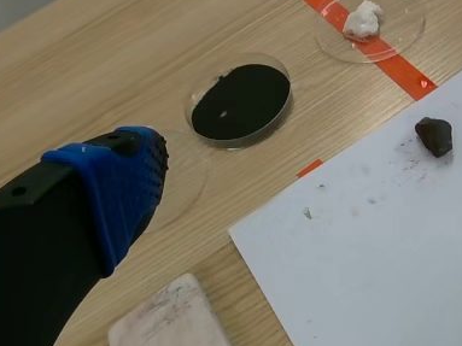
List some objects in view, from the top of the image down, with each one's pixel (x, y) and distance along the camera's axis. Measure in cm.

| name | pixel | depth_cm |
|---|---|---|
| white mineral chunk | [363, 23] | 36.4 |
| petri dish | [241, 100] | 36.2 |
| black powder | [244, 100] | 36.1 |
| dark rock | [434, 134] | 29.1 |
| petri dish | [186, 175] | 33.7 |

